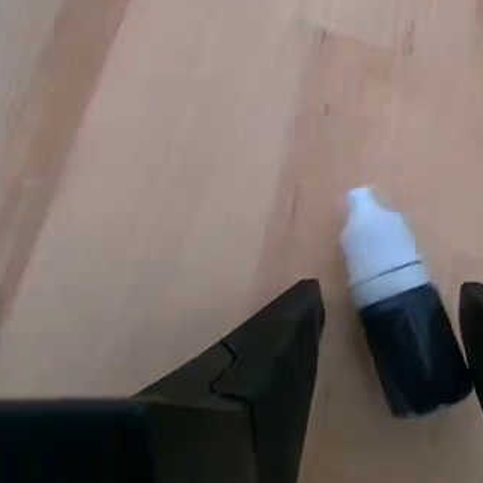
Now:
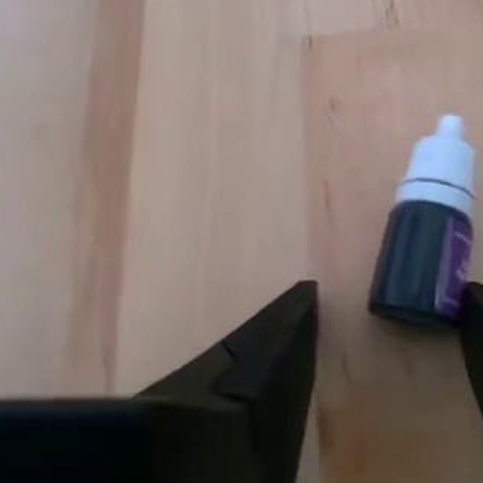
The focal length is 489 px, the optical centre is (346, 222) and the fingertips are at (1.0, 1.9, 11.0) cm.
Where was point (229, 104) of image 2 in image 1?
[217, 65]
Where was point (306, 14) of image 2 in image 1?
[327, 7]
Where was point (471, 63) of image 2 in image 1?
[465, 118]
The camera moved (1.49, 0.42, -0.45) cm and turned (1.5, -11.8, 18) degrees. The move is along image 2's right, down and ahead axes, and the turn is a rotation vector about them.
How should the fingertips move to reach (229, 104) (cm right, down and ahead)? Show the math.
Same point in image 1: (217, 65)
Lens distortion: small
Without the rotation = (217, 65) rotated by (-1.5, 11.8, -18) degrees = (282, 115)
Parallax in x = 282 - 229 = 53 px
Pixels from centre = 282 - 346 = -64 px
Depth = (focal length * move right - pixels from centre * move ahead) / parallax = (489 * 1.49 - (-64) * (-0.45)) / 53 = (728.61 - 28.8) / 53 = 699.81 / 53 = 13.2 cm
Right of the camera = (x - centre x) * depth / focal length = (229 - 346) * 13.2 / 489 = -3.2 cm
Down from the camera = (y - centre y) * depth / focal length = (104 - 222) * 13.2 / 489 = -3.2 cm
From the fingertips = (right, down, depth) - fingertips = (-3.2, -3.2, 13.2) - (1.0, 1.9, 11.0) = (-4.2, -5.1, 2.2) cm
Is that point where the fingertips would close? no
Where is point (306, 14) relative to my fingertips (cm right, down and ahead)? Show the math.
Same point in image 1: (327, 7)
Lens distortion: small
Without the rotation = (327, 7) rotated by (-1.5, 11.8, -18) degrees = (363, 23)
Parallax in x = 363 - 306 = 57 px
Pixels from centre = 363 - 346 = 17 px
Depth = (focal length * move right - pixels from centre * move ahead) / parallax = (489 * 1.49 - 17 * (-0.45)) / 57 = (728.61 - (-7.65)) / 57 = 736.26 / 57 = 12.9 cm
Right of the camera = (x - centre x) * depth / focal length = (306 - 346) * 12.9 / 489 = -1.1 cm
Down from the camera = (y - centre y) * depth / focal length = (14 - 222) * 12.9 / 489 = -5.5 cm
From the fingertips = (right, down, depth) - fingertips = (-1.1, -5.5, 12.9) - (1.0, 1.9, 11.0) = (-2.1, -7.4, 1.9) cm
Is that point where the fingertips would close? no
